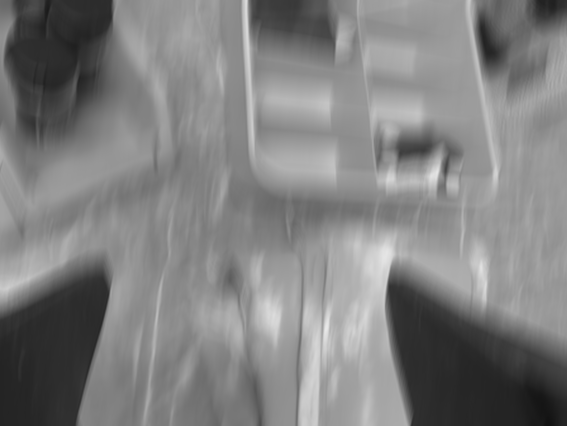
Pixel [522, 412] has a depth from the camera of 2.8 inches.
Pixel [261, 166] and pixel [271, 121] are 2.4 inches apart.
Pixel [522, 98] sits 21.1 inches from the camera.
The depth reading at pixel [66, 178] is 13.3 inches.
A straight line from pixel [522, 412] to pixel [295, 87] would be 17.0 inches long.
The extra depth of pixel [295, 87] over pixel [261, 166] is 4.7 inches.
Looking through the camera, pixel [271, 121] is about 15.8 inches away.
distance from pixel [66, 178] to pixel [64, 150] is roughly 2.2 inches
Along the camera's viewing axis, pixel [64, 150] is 15.1 inches out.
